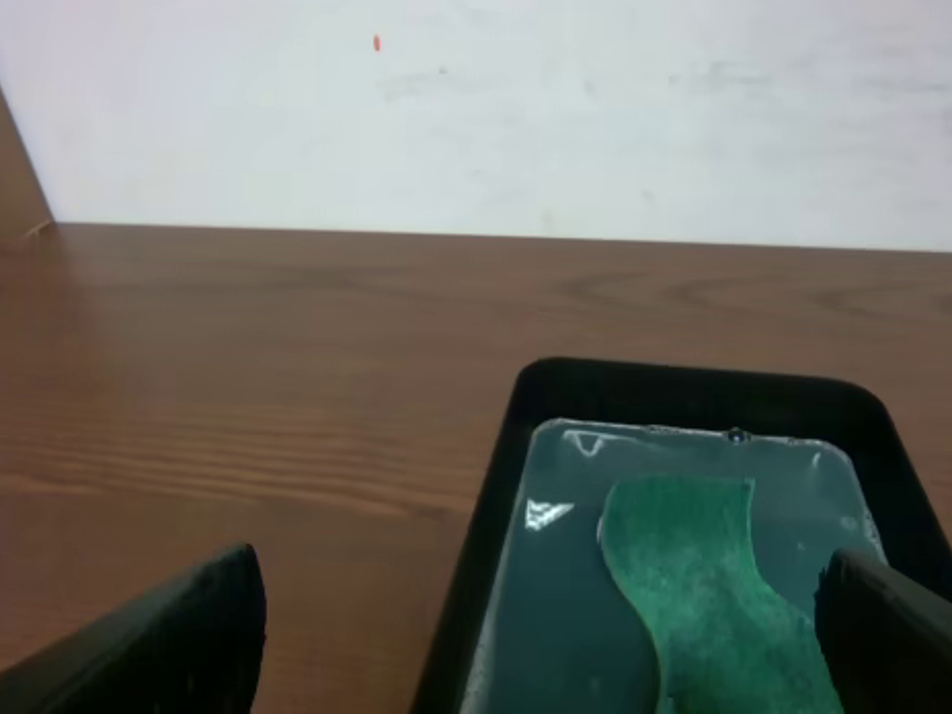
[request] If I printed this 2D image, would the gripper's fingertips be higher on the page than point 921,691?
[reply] Yes.
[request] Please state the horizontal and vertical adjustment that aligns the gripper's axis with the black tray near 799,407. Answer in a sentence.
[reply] Move the gripper 137 mm to the right and 114 mm down.
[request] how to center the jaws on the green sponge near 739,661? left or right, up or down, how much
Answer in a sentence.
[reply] Move 67 mm to the right and 121 mm down to align with the green sponge near 739,661.
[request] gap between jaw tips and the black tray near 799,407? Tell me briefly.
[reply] 294 mm from the fingertips.
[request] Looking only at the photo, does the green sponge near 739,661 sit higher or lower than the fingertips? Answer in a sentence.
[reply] The green sponge near 739,661 is lower in the photo.
